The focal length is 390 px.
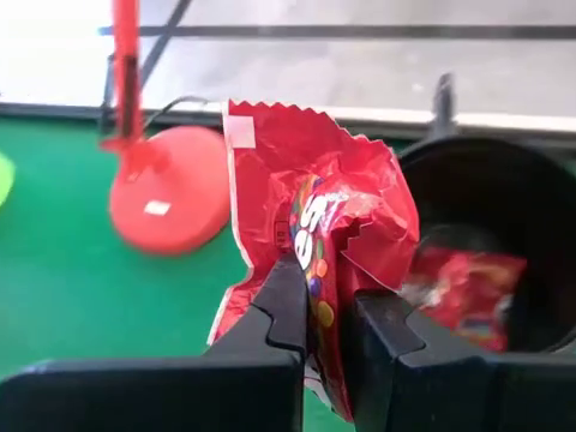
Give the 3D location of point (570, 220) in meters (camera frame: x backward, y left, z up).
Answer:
(-0.244, -0.182, -0.003)

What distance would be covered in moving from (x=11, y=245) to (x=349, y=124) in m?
0.425

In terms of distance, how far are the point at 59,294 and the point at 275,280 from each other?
41.9 centimetres

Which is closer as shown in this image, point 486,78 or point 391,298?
point 391,298

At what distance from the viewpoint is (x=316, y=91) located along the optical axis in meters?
1.538

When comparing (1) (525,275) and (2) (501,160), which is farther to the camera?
(1) (525,275)

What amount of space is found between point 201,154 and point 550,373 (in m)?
0.407

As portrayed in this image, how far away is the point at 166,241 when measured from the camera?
1.267 ft

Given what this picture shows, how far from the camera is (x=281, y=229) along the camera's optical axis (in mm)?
121

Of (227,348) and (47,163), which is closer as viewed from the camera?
(227,348)

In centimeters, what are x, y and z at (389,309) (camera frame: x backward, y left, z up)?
(-7.4, -1.9, -1.8)

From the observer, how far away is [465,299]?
28.0 cm

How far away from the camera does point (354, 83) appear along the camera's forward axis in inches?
59.28

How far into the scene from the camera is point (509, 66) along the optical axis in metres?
1.358

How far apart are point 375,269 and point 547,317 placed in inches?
10.49

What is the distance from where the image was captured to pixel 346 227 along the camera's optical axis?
0.283 ft

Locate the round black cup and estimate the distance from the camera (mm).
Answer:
(567, 216), 245 mm

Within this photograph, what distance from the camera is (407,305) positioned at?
0.249 ft
